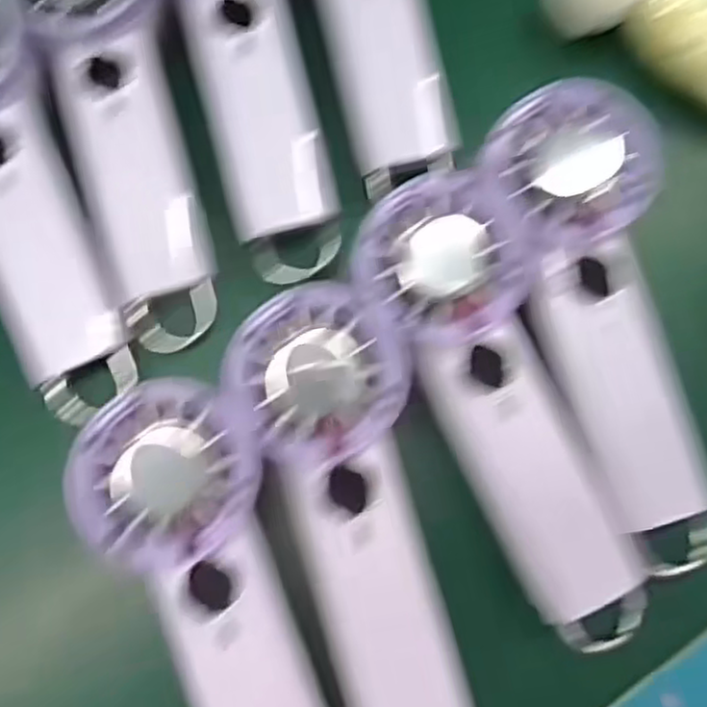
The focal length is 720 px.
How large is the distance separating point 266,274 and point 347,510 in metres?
0.110

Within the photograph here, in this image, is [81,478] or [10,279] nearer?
[81,478]

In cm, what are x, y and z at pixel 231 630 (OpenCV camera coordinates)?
(-4.4, 9.9, 26.3)

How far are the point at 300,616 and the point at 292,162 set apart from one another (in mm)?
190

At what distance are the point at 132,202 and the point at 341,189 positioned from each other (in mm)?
93

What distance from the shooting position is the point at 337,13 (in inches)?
12.83

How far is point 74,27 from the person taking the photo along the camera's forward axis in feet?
0.967

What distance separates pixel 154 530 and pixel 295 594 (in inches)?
2.51

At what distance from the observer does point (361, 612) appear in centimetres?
27.5

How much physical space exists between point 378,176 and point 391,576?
0.567 feet

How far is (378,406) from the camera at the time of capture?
26.5cm

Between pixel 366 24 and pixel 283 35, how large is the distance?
3.8 centimetres

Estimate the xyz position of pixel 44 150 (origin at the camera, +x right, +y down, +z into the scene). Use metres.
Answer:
(-0.134, -0.088, 0.301)

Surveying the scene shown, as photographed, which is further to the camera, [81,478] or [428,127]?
[428,127]

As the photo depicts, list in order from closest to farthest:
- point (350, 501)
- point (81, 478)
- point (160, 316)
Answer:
1. point (81, 478)
2. point (350, 501)
3. point (160, 316)

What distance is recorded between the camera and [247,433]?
25.9 cm

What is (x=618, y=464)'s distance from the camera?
0.983 ft

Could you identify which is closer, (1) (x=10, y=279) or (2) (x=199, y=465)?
(2) (x=199, y=465)

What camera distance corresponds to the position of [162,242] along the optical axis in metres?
0.312

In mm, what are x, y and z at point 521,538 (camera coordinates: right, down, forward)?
(64, 71, 291)

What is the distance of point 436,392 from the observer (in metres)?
0.291

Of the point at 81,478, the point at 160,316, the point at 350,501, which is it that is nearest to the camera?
the point at 81,478

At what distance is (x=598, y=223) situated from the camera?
0.289 m
